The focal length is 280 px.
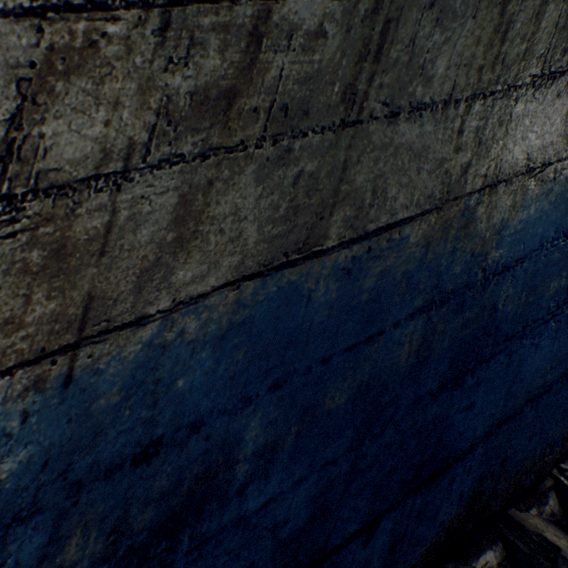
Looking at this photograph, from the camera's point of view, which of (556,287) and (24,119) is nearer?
(24,119)

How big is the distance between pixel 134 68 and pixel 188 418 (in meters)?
0.71

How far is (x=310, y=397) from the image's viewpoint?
73 centimetres

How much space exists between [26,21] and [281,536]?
1.19 meters

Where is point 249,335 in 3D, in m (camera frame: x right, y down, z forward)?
(-0.08, 0.12, 0.66)

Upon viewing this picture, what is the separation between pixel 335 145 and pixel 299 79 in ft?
0.54

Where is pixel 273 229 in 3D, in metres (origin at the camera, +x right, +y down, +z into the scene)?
(-0.02, -0.13, 0.66)

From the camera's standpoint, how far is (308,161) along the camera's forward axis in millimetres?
677

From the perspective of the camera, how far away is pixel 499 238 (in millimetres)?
922

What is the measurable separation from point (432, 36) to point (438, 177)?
1.20ft

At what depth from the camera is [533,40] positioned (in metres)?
0.90

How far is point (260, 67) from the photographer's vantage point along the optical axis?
0.62 meters

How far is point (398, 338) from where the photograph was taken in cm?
81

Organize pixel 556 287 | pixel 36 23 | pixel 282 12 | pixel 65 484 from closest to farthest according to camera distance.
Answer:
1. pixel 36 23
2. pixel 65 484
3. pixel 282 12
4. pixel 556 287

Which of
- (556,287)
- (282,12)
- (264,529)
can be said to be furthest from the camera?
(556,287)

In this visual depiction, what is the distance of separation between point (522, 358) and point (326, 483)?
0.82m

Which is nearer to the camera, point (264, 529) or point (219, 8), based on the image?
point (219, 8)

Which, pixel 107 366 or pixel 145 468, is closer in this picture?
pixel 107 366

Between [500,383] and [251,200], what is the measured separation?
104 cm

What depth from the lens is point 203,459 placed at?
0.65 m

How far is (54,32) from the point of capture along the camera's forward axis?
1.60ft

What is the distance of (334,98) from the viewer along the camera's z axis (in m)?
0.69

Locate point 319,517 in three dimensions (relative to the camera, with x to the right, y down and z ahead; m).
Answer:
(0.10, 0.63, 0.77)
